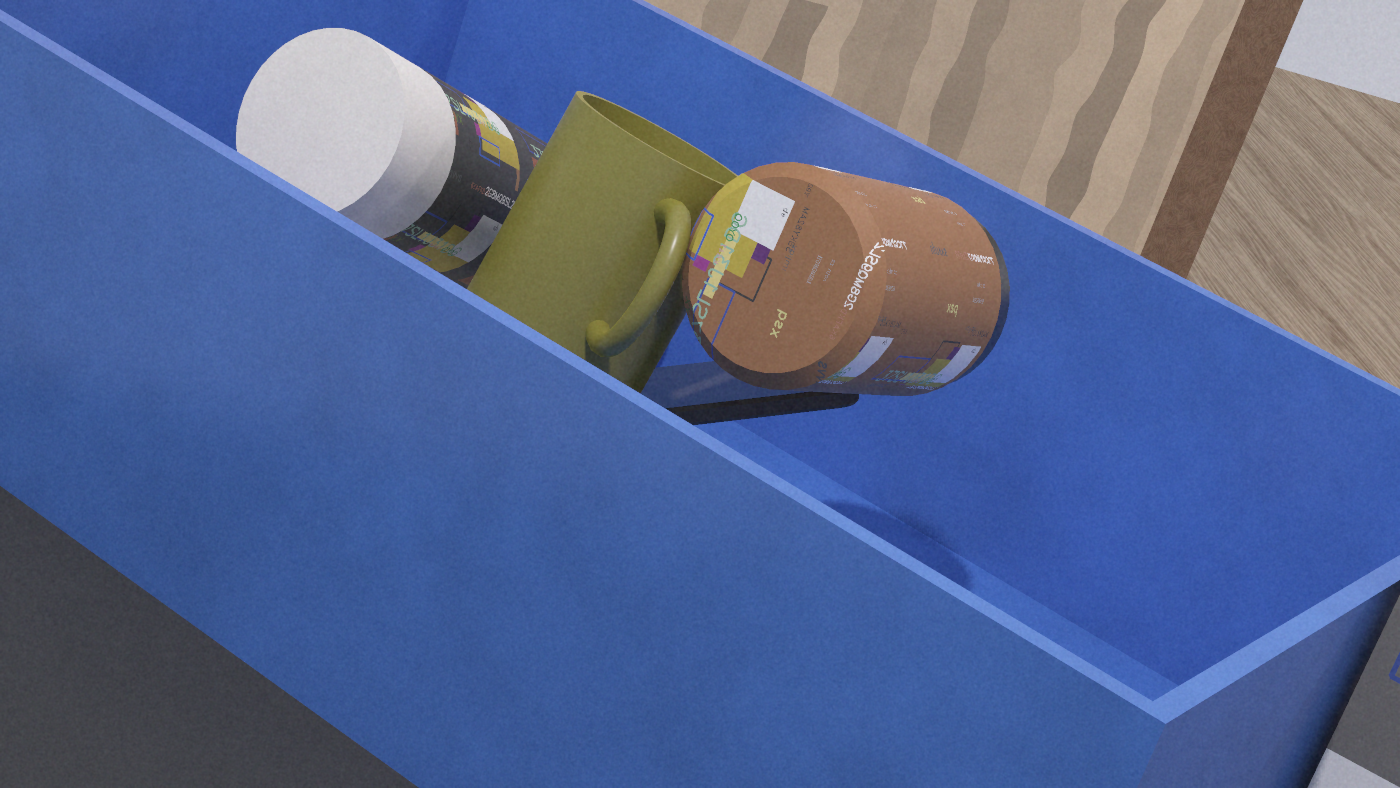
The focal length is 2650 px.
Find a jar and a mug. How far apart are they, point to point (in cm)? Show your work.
Jar: pixel (842, 283), depth ≈ 96.2 cm
Mug: pixel (603, 238), depth ≈ 101.8 cm
Difference across the image ≈ 9.1 cm
Depth difference = 101.8 - 96.2 = 5.6 cm
Straight-line distance = √(difference across the image² + depth difference²) = √(9.1² + 5.6²) = 10.7 cm
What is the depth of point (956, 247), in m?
1.025
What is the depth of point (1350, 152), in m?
5.443
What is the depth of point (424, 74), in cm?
104.5
